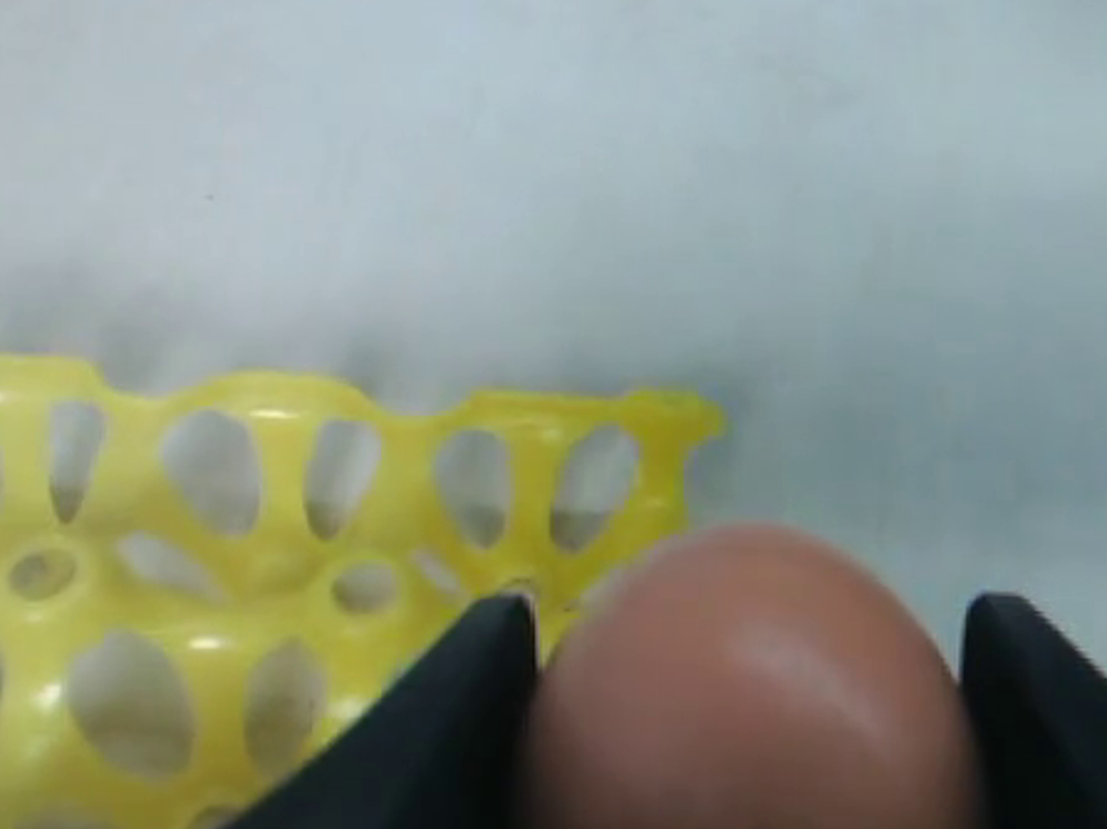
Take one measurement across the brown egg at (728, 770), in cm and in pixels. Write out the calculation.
Physical size ≈ 3.9 cm
Edges: (518, 770), (979, 770)
Size in the image = 979 - 518 = 461 px
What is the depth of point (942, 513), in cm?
27.4
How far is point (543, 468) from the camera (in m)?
0.247
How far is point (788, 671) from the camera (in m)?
0.098
